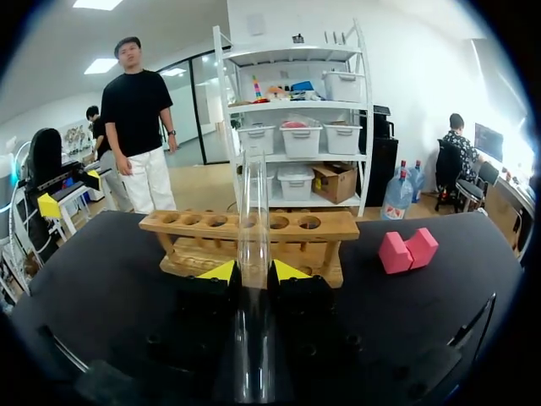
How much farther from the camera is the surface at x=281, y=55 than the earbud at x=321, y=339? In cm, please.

Not in view.

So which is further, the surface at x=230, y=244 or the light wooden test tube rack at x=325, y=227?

The surface at x=230, y=244.

